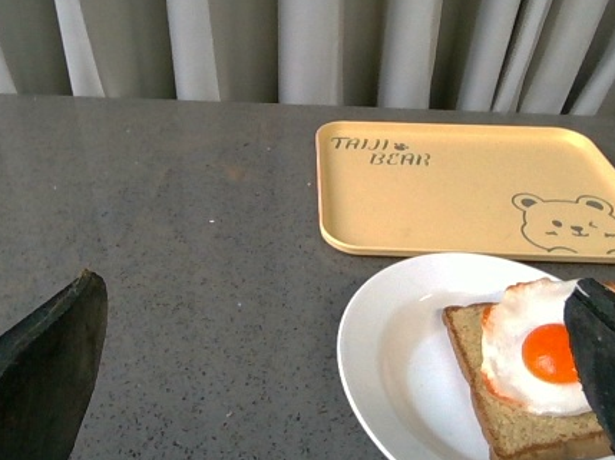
Q: The egg slice at (532, 371) is the target. Which way does the plate at (403, 371) have to move in the image to reach it, right or left?
[A] left
[B] right
A: [B]
Q: Would the fingertips end up short of the plate at (403, 371) if the gripper moved forward exactly 10 inches?
[A] Yes
[B] No
A: [B]
